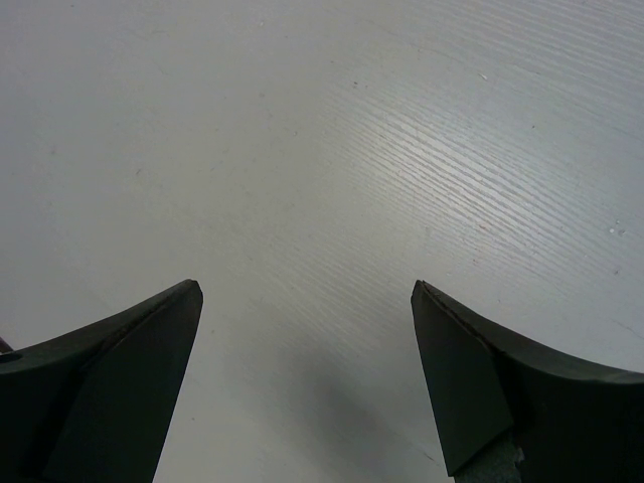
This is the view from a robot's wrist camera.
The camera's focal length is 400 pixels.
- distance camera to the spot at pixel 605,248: 0.223 m
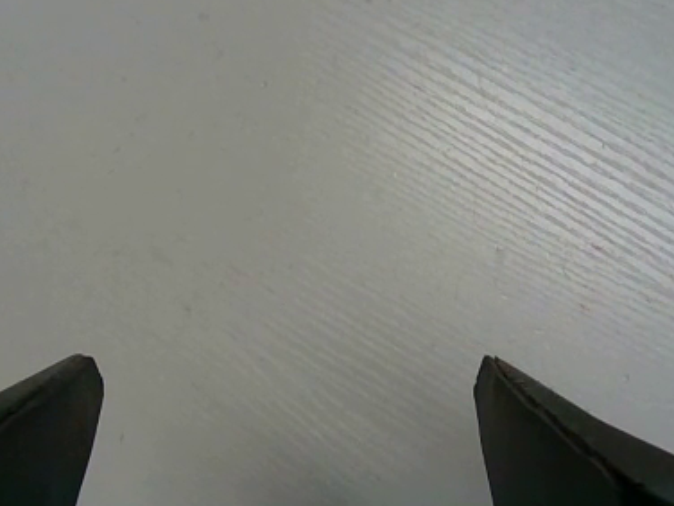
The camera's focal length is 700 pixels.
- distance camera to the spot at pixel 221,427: 0.278 m
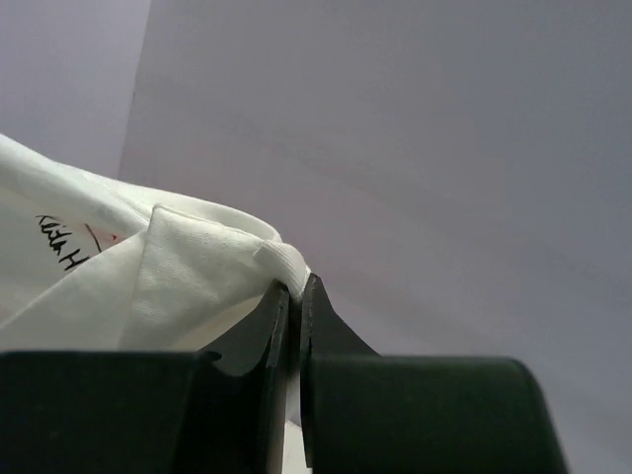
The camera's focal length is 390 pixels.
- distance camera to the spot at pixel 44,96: 0.736 m
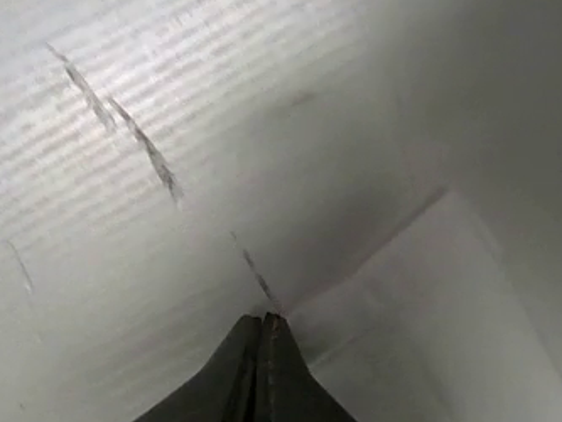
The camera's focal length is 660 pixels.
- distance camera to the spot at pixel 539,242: 0.146 m
